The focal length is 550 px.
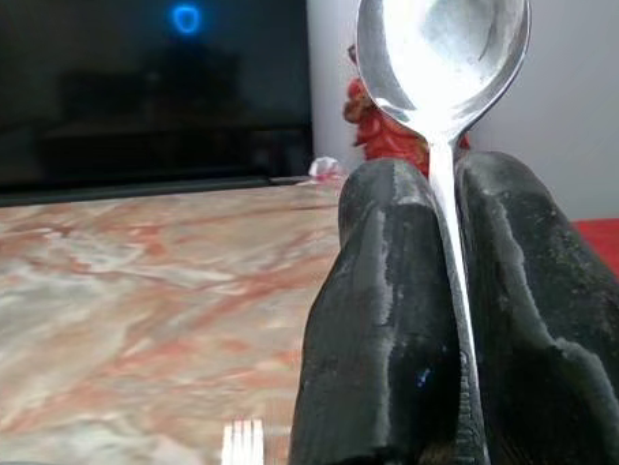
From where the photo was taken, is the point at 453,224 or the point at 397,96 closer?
the point at 453,224

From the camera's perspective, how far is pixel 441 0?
115 mm

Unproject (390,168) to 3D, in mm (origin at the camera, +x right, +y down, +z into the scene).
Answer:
(14, -11, 91)

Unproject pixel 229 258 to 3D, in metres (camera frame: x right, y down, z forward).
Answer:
(-0.094, 0.030, 0.667)

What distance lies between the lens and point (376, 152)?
4.475ft

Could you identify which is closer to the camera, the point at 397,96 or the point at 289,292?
the point at 397,96

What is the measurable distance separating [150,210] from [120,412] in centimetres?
51.2

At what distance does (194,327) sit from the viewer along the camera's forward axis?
51.3cm

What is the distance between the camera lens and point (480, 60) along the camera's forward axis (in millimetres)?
112

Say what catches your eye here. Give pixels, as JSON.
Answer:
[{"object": "dark television", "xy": [115, 52]}]

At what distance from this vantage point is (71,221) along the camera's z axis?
0.849 metres

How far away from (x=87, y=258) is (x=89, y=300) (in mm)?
127

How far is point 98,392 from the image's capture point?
0.431 metres

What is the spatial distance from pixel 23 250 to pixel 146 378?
39.5cm

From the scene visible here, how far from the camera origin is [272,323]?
0.508 meters

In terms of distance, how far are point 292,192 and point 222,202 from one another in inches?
4.63

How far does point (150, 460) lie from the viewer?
0.358 m
